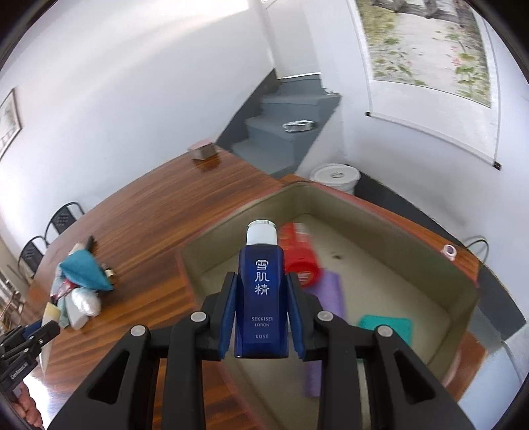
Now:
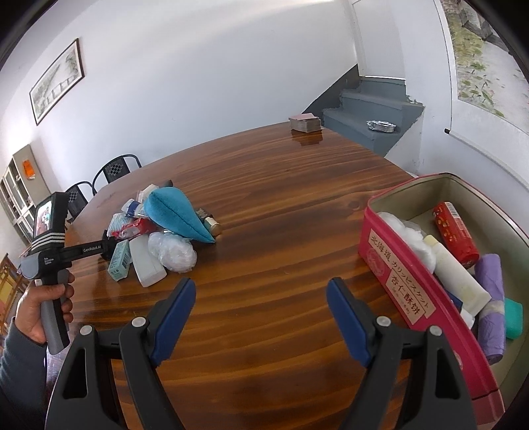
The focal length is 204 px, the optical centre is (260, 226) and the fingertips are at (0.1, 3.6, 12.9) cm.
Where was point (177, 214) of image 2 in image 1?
[80, 275]
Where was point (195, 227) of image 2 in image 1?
[95, 281]
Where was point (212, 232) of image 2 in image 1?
[110, 281]
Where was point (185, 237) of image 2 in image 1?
[93, 289]
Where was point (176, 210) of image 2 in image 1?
[79, 272]
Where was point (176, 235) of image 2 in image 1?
[85, 289]
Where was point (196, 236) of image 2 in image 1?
[98, 287]
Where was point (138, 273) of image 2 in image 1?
[71, 321]
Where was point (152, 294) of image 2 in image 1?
[84, 334]
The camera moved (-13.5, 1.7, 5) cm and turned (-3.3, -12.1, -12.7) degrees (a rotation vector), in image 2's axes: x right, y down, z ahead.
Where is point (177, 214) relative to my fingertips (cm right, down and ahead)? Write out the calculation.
Match in image 1: (80, 275)
Lens distortion: too large to triangulate
Depth by eye ≈ 23.6 cm
Right of the camera ≈ -10.1 cm
Down from the camera ≈ -1.4 cm
Offset = (right, down, depth) - fingertips = (-10.1, -1.4, 23.6) - (0.1, 3.6, 12.9) = (-10.2, -5.0, 10.7) cm
Between the fingers? no
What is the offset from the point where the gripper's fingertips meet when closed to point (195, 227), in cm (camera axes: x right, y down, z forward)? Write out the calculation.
Match in image 1: (95, 281)
Lens distortion: too large to triangulate
Depth by eye ≈ 24.1 cm
Right of the camera ≈ -8.0 cm
Down from the camera ≈ 0.2 cm
Offset = (right, down, depth) - fingertips = (-8.0, 0.2, 24.1) - (0.1, 3.6, 12.9) = (-8.1, -3.4, 11.2) cm
Between the fingers? no
